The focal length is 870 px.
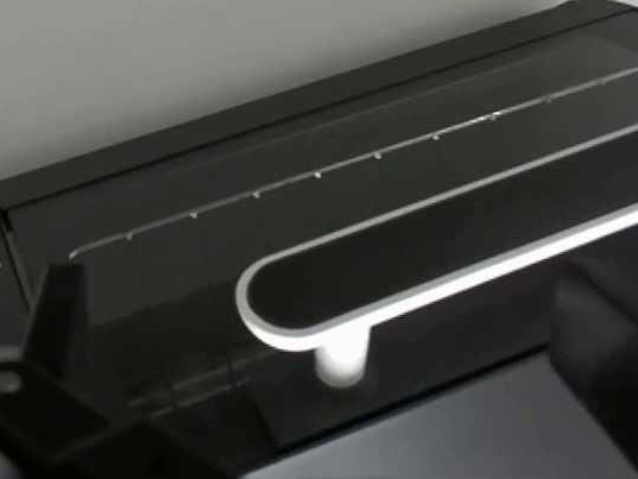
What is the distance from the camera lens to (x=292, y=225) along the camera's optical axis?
0.947ft

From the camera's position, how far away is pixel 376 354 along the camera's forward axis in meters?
0.23

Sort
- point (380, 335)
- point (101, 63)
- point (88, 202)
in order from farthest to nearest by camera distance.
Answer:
point (101, 63), point (88, 202), point (380, 335)

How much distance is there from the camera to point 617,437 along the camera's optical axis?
0.15m

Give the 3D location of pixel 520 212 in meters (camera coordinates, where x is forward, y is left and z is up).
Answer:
(0.223, -0.048, 0.007)

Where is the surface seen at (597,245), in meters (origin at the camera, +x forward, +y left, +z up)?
(0.256, -0.074, -0.001)

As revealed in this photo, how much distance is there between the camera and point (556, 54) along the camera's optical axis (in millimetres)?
369

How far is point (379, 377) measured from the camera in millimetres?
224

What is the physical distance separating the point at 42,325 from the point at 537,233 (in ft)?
0.42

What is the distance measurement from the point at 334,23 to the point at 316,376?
0.22 metres

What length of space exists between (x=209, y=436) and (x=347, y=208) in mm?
106

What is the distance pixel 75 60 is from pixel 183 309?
0.15 metres

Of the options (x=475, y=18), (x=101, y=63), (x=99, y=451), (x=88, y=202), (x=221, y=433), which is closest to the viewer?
(x=99, y=451)

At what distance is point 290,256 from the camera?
0.21 metres

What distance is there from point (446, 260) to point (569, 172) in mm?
46

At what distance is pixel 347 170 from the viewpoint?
0.31 metres

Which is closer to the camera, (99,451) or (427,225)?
(99,451)

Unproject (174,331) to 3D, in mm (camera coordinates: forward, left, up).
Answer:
(250, 42, -27)

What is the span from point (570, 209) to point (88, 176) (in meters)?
0.18

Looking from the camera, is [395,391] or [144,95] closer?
[395,391]

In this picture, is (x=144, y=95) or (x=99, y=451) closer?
(x=99, y=451)

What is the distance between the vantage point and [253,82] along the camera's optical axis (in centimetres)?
39.3

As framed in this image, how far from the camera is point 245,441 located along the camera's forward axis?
0.21 meters
